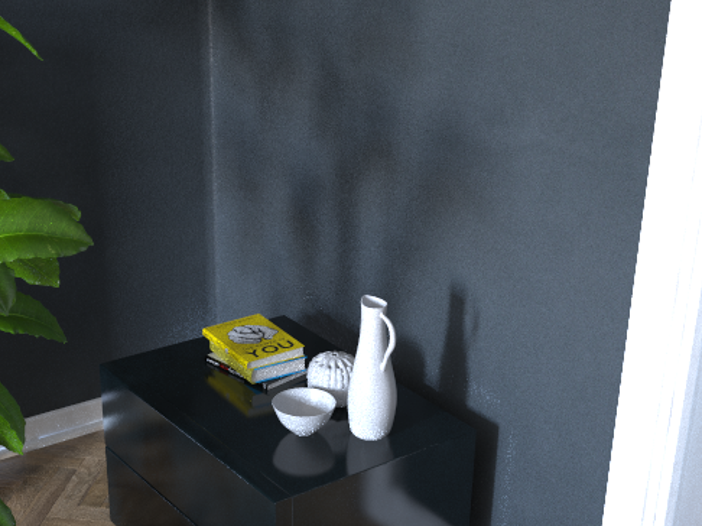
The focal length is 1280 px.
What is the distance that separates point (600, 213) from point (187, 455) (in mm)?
880

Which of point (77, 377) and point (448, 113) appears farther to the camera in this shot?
point (77, 377)

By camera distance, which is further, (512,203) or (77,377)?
(77,377)

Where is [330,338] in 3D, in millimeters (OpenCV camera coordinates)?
(-47, 171, 2884)

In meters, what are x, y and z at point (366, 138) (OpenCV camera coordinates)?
(0.03, -0.25, 2.62)

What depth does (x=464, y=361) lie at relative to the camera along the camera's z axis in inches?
98.6

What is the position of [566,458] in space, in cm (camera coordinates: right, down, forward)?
(40, 36, 232)

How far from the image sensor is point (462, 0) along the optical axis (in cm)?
231

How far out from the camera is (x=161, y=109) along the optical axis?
9.89 ft

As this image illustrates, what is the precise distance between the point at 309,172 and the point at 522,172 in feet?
2.19

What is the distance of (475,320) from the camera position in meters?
2.45

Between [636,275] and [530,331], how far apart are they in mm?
330

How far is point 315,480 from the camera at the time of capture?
7.26 ft

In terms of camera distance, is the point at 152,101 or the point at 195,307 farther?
the point at 195,307

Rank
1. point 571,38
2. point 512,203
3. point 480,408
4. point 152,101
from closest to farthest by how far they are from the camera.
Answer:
point 571,38 < point 512,203 < point 480,408 < point 152,101

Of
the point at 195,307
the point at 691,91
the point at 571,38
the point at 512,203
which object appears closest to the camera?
the point at 691,91

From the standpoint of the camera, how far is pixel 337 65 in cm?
266

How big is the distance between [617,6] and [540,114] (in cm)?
25

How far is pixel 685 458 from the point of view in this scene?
2231 mm

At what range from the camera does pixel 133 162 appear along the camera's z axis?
301 centimetres

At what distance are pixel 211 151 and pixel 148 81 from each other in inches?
9.6

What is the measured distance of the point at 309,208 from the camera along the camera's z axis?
9.33 feet

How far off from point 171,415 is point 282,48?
86 cm
